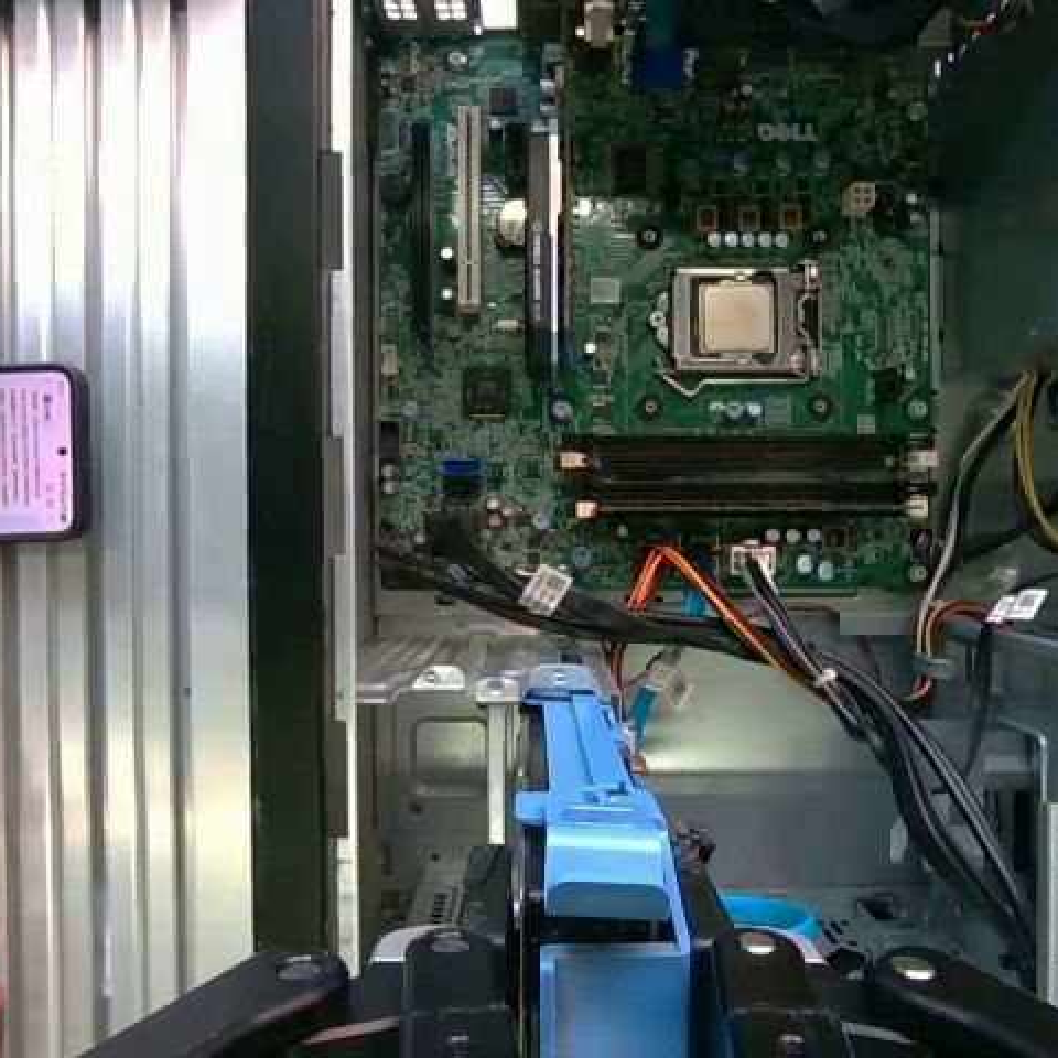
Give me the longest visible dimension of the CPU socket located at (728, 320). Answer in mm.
Maybe 73 mm.
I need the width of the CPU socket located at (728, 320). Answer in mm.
My estimate is 47 mm.
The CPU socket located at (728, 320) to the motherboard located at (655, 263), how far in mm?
Somewhere around 41 mm.
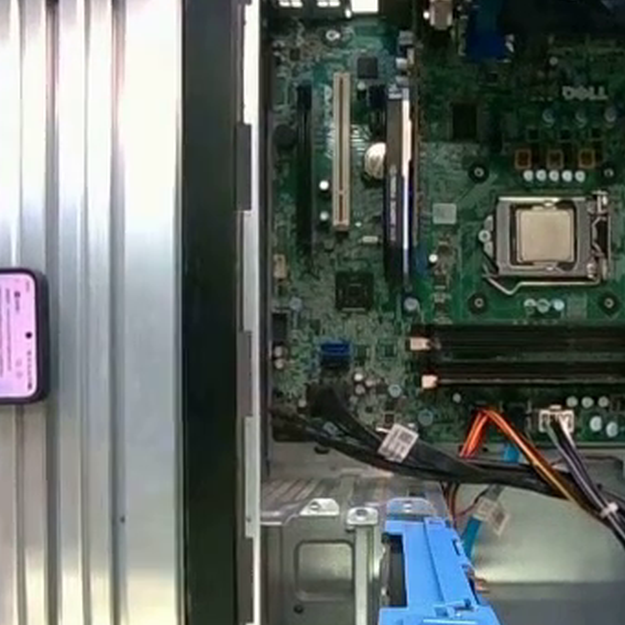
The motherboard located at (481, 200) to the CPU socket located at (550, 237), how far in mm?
Somewhere around 45 mm.
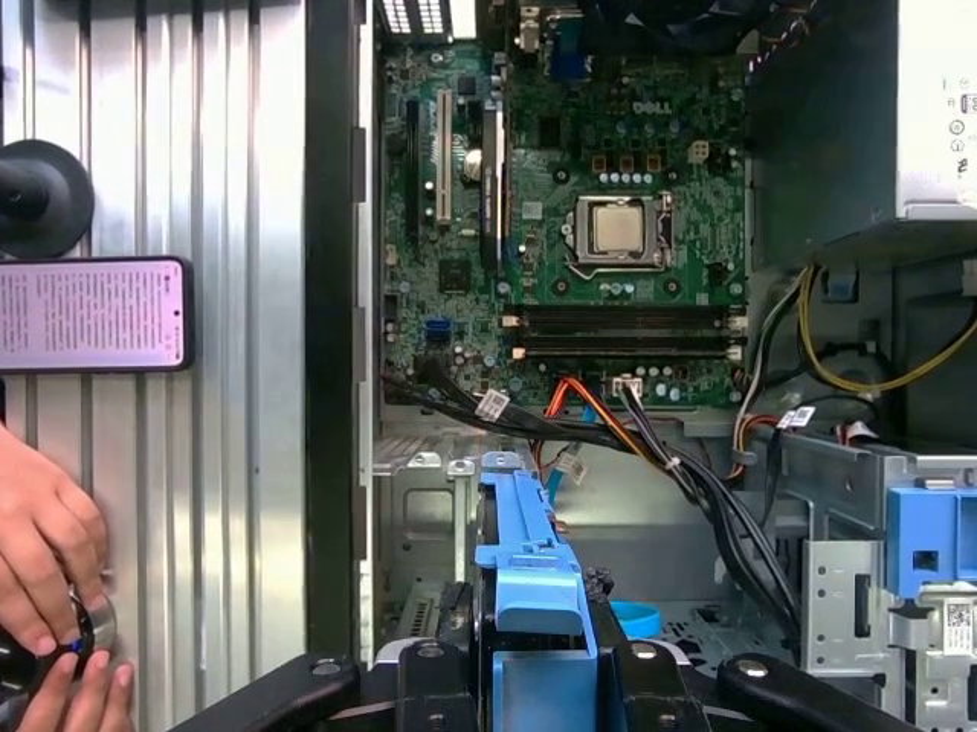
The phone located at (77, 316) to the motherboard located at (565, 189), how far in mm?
Somewhere around 346 mm.
